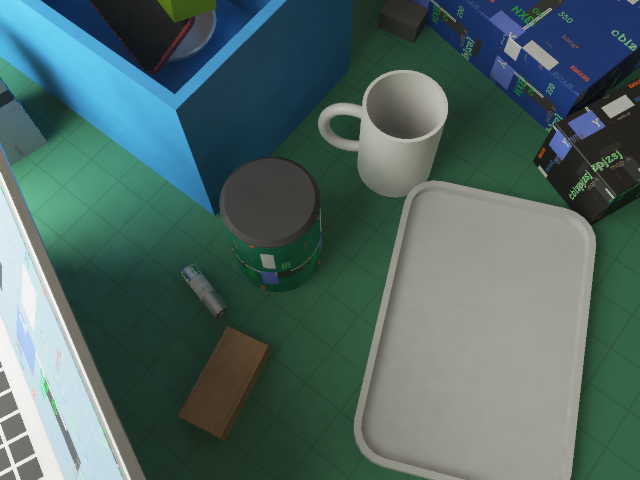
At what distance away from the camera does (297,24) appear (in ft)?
1.682

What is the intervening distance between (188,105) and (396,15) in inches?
11.49

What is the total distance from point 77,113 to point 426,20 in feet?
1.168

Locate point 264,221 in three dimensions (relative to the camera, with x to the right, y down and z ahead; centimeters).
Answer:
(-4.0, -1.3, 47.7)

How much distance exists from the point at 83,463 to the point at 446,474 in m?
0.265

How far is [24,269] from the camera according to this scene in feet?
1.359

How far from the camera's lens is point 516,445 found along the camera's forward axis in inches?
20.46

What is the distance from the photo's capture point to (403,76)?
0.545 m

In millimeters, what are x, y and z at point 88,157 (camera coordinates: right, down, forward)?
(-216, -77, 624)

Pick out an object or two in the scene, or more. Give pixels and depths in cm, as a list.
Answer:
- tray (479, 339): 55.2 cm
- battery (205, 291): 55.8 cm

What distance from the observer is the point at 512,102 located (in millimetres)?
643

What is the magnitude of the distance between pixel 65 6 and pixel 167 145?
27.6 cm

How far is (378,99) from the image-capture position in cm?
56.5

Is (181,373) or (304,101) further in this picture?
(304,101)

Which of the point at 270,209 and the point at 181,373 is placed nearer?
the point at 270,209

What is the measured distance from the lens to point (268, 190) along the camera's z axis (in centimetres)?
48.7

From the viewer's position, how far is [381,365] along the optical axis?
0.545 meters

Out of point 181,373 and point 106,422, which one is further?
point 181,373
